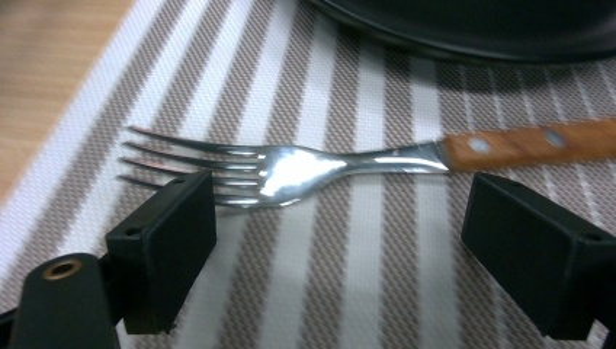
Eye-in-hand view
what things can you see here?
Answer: fork, striped mat, dark round-edged dish or pan, gripper jaws
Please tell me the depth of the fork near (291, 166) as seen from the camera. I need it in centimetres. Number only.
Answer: 11.5
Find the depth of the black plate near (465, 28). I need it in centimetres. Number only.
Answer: 13.9
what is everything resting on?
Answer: a striped mat on a wooden surface
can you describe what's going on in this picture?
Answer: a metal fork with a brown handle lies on a grey and white striped mat, between the open black jaws of a gripper. part of a dark, round-edged dish or pan shows at the top. a bit of wooden surface is visible in the upper left corner.
